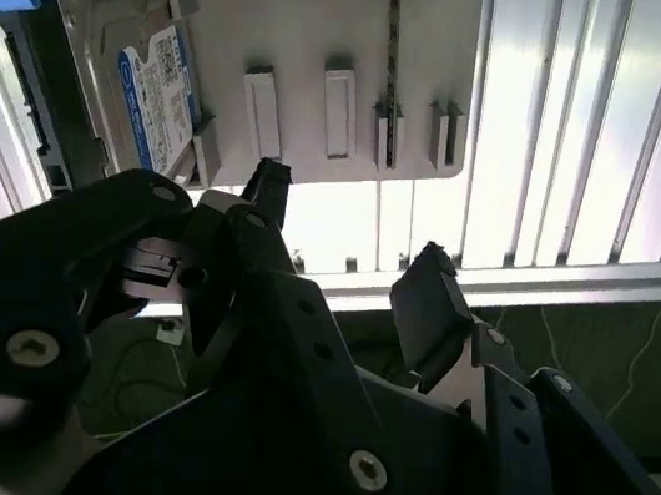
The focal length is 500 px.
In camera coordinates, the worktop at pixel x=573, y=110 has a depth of 32.1 cm.
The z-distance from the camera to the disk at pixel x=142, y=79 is 20.8 cm.
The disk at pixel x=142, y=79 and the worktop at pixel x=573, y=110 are 26.2 cm apart.
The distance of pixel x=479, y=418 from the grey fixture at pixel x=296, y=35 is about 25.6 cm.
